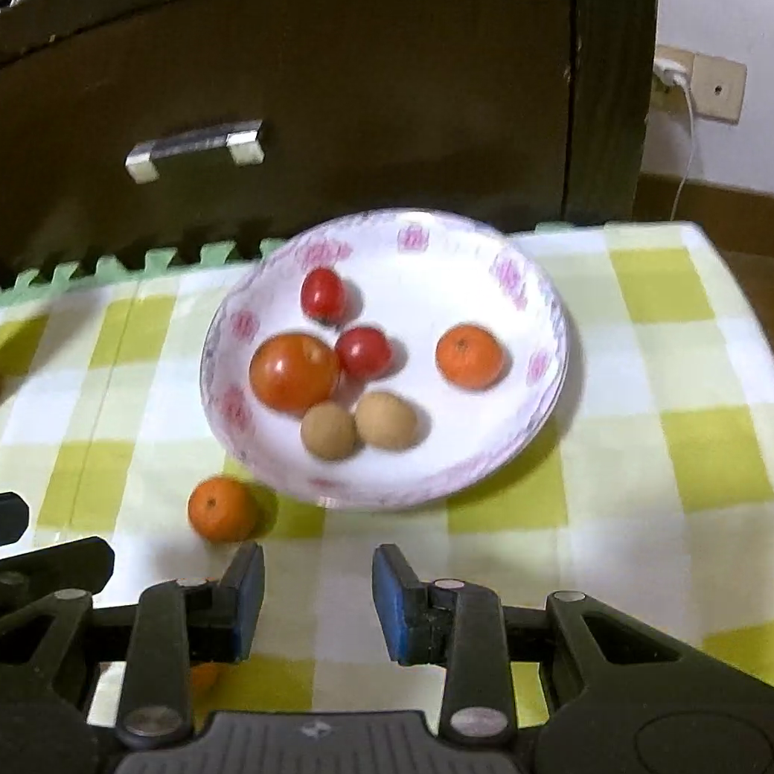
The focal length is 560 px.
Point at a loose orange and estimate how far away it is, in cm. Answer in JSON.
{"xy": [223, 509], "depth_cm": 25.0}
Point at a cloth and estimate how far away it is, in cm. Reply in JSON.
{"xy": [683, 432], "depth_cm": 23.4}
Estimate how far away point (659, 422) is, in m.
0.241
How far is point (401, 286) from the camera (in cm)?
31.4
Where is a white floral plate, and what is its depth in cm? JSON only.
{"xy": [541, 417], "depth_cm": 22.1}
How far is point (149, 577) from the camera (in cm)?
26.3
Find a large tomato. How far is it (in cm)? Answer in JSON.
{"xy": [294, 370], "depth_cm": 25.7}
